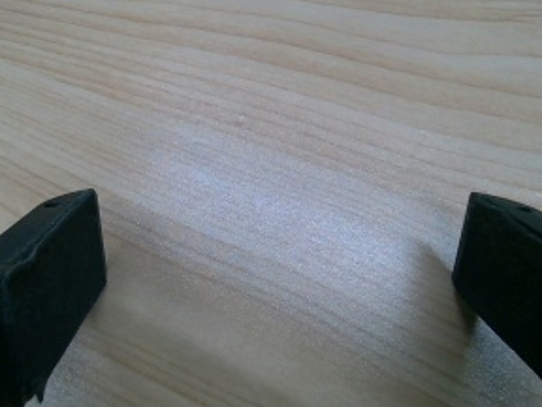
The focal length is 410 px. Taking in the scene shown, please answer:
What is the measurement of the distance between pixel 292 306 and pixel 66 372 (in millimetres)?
54

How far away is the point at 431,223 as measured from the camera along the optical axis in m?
0.111

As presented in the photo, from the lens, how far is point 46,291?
67 mm

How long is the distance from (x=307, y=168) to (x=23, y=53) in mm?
100

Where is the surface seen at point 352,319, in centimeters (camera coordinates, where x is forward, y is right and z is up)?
(9.9, 1.9, -2.8)

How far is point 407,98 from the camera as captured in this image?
0.128 m

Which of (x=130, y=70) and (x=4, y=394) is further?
(x=130, y=70)

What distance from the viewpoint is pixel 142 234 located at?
105 millimetres

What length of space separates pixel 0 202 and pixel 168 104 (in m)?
0.054

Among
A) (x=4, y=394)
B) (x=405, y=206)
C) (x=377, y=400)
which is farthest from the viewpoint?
(x=405, y=206)

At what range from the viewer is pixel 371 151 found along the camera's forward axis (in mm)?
119

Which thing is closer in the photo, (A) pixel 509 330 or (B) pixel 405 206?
(A) pixel 509 330

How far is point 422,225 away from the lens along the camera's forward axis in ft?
0.364

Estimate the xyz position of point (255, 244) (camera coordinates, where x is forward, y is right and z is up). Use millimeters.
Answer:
(106, -4, -10)

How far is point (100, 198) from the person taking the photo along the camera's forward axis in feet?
0.356

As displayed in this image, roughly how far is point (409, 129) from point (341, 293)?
0.054m

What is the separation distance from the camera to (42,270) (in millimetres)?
65

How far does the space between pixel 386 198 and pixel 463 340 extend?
39 mm

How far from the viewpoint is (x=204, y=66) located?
13.0 centimetres

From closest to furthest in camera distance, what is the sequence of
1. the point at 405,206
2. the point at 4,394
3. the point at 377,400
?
1. the point at 4,394
2. the point at 377,400
3. the point at 405,206

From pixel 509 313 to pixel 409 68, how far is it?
8.4 cm

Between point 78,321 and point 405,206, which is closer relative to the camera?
point 78,321

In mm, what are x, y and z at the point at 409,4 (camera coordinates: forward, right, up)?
(146, 49, 70)
